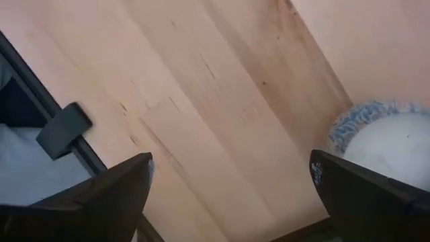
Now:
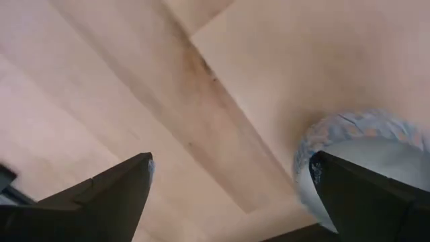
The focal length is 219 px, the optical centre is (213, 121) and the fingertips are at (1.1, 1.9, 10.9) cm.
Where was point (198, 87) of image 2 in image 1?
[278, 22]
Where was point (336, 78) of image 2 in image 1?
out of view
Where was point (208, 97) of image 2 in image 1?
[287, 31]
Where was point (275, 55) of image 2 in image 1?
out of view
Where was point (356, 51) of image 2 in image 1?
out of view
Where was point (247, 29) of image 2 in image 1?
out of view
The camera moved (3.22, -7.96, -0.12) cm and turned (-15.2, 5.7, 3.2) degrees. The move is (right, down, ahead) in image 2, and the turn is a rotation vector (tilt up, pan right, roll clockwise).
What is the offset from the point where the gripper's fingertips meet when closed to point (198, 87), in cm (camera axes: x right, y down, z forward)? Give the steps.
In image 1: (278, 22)
Lens distortion: small
With the camera's turn undone = (278, 22) rotated by (15.2, -5.7, -3.2) degrees = (256, -59)
Disparity in y = -59 - 87 = -146 px
Pixels from centre = -59 - 121 = -180 px
Depth = (focal length * move down - pixels from centre * move ahead) / disparity = (219 * (-7.96) - (-180) * (-0.12)) / (-146) = (-1743.24 - 21.6) / (-146) = -1764.84 / (-146) = 12.1 cm
Right of the camera = (x - centre x) * depth / focal length = (198 - 213) * 12.1 / 219 = -0.8 cm
Down from the camera = (y - centre y) * depth / focal length = (87 - 121) * 12.1 / 219 = -1.9 cm
Offset = (right, down, depth) - fingertips = (-0.8, -1.9, 12.1) - (1.1, 1.9, 10.9) = (-1.9, -3.8, 1.2) cm
If I closed now, would that point be between the fingertips? no
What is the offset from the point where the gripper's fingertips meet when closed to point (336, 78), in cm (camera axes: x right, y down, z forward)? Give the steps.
In image 1: out of view, so can't triangulate
Estimated depth ~ 11.0 cm
Right of the camera = (x - centre x) * depth / focal length = (336 - 213) * 11.0 / 219 = 6.2 cm
Down from the camera = (y - centre y) * depth / focal length = (78 - 121) * 11.0 / 219 = -2.2 cm
Offset = (right, down, depth) - fingertips = (6.2, -2.2, 11.0) - (1.1, 1.9, 10.9) = (5.1, -4.1, 0.1) cm
If I closed now, would that point be between the fingertips? no
